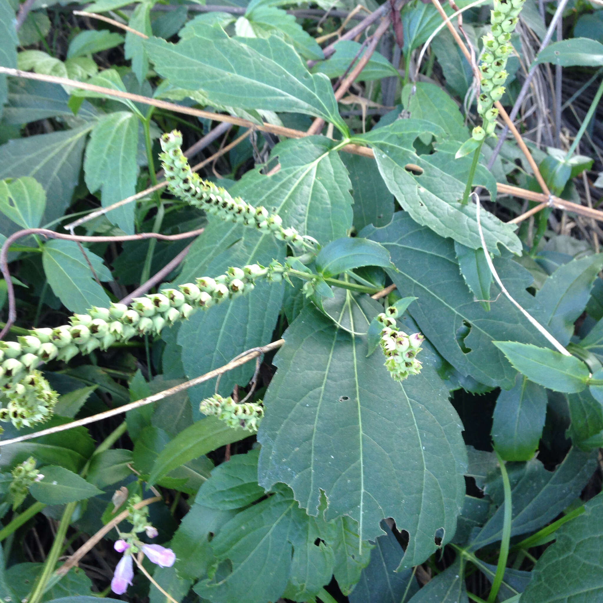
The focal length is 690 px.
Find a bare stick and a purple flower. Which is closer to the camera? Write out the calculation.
Bare stick: at (160, 183), depth ~ 50.8 cm
Purple flower: at (122, 575), depth ~ 39.6 cm
Compare the depths: 39.6 < 50.8
Answer: purple flower
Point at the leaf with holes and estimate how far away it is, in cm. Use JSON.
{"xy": [359, 435], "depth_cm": 39.9}
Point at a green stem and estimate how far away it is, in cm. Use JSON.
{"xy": [548, 529], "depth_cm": 45.5}
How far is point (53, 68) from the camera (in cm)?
56.5
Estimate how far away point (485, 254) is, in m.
0.43
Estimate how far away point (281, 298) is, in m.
0.43
